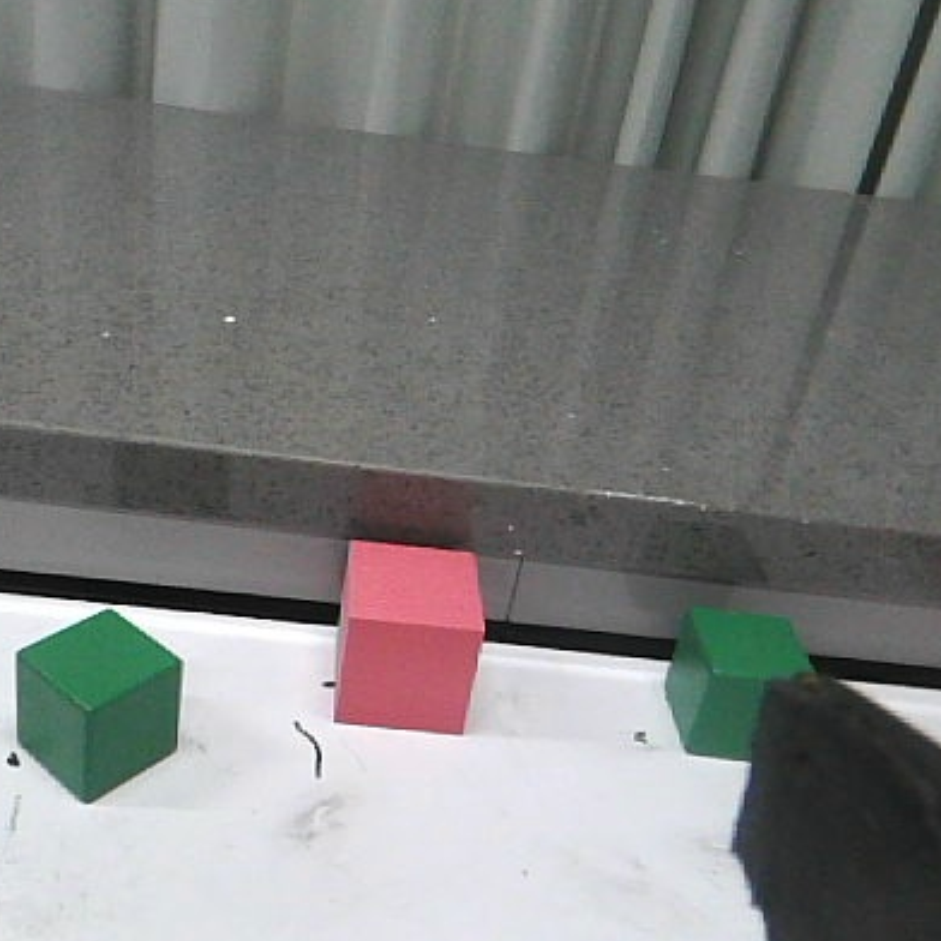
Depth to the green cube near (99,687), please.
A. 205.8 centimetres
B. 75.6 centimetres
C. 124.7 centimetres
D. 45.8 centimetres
D
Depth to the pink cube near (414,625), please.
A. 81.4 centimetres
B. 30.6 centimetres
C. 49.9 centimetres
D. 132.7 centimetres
C
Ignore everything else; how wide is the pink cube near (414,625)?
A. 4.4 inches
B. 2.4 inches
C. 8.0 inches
B
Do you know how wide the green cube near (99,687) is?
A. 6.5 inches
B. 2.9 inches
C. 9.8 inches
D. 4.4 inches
B
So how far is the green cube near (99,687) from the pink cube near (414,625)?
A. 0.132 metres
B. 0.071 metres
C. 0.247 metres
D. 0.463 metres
A
